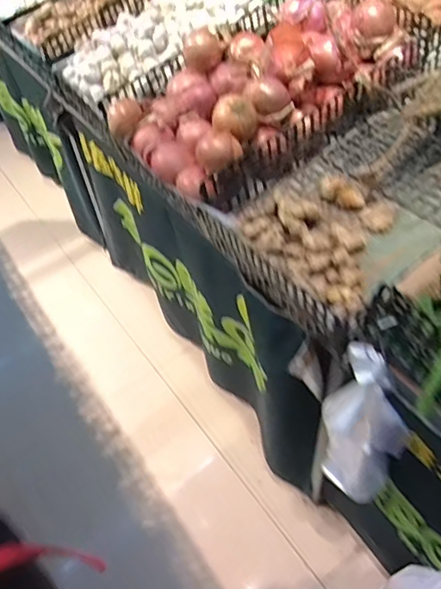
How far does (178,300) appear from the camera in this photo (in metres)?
1.488

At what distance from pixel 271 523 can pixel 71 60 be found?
1.382 m

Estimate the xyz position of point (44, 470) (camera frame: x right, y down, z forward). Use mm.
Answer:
(-506, 505, 1406)

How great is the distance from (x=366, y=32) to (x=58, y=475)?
1.363 metres

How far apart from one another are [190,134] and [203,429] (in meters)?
0.865

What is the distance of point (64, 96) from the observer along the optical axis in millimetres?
1347

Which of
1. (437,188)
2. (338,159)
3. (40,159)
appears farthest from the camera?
(40,159)

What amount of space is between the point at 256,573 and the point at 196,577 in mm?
152

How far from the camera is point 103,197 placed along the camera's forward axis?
62.09 inches

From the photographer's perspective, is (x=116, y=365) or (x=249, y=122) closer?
(x=249, y=122)

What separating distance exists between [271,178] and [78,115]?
0.648 m

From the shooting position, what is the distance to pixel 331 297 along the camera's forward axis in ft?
2.593

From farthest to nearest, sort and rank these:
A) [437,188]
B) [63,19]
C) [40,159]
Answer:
[40,159] → [63,19] → [437,188]

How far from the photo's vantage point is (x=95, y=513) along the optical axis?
1.359 m

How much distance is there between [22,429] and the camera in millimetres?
1444

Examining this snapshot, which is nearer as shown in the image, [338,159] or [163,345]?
[338,159]

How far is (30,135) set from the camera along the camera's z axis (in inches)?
85.40

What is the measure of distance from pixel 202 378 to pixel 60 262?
0.831 meters

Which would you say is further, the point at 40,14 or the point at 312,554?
the point at 40,14

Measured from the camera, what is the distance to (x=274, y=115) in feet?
3.141

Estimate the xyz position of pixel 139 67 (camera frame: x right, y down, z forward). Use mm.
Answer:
(-202, -563, 1237)

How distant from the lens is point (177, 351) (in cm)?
165.4

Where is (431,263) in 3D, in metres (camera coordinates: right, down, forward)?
(0.291, -0.043, 0.671)
